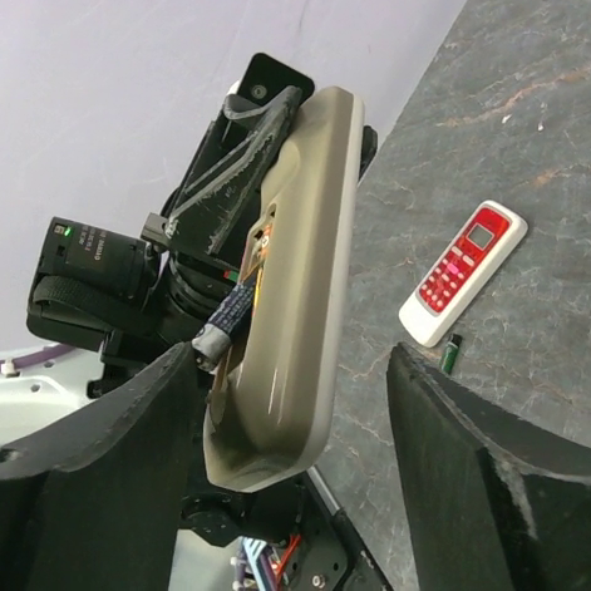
| the red-and-white remote vs the beige remote control farther | The red-and-white remote. |
| physical length of the red-and-white remote | 5 inches. |
